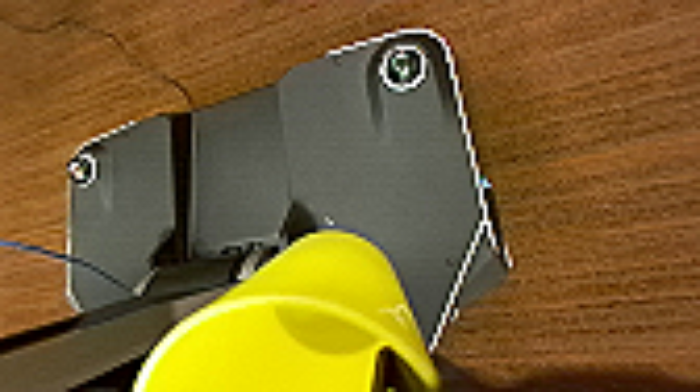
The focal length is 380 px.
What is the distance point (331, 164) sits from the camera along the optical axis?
47.1 cm

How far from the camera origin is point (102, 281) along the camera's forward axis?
58.5cm

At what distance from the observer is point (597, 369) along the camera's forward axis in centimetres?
65.0

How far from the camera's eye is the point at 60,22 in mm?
963

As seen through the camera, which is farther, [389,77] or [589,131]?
[589,131]

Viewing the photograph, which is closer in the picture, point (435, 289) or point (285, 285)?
point (285, 285)

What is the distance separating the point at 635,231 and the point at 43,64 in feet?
4.553

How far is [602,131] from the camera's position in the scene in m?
0.598

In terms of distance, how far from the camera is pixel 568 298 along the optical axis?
61.5 cm

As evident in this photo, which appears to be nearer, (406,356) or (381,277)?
(406,356)

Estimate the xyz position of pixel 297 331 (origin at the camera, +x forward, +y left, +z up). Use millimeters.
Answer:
(161, 22, -58)

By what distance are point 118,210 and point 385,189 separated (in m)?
0.433

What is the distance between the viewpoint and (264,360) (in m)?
0.146

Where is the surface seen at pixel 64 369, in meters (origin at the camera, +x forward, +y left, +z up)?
(0.204, 0.155, -0.094)

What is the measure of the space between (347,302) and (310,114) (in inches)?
15.91

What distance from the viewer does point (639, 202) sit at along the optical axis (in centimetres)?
58.5

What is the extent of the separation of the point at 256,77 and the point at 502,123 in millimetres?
502

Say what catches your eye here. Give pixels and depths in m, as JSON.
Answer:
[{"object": "yellow bowl", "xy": [302, 323], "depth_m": 0.162}]
